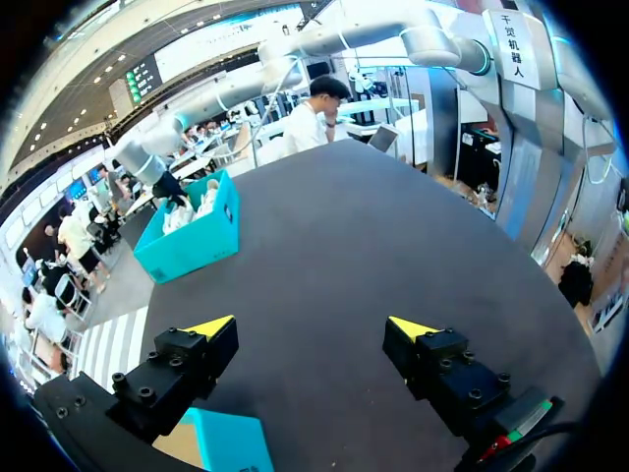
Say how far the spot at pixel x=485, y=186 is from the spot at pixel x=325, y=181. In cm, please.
184.0 centimetres

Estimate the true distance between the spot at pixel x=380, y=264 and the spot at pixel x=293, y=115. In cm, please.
115.6 centimetres

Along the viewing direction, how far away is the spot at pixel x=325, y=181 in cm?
71.9 centimetres

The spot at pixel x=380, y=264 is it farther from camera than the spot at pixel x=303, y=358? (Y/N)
Y

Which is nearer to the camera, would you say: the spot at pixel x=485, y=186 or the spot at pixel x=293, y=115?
The spot at pixel x=293, y=115

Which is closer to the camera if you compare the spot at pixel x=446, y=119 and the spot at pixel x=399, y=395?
The spot at pixel x=399, y=395

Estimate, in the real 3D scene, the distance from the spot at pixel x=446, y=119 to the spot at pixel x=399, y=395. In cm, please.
215.1 centimetres

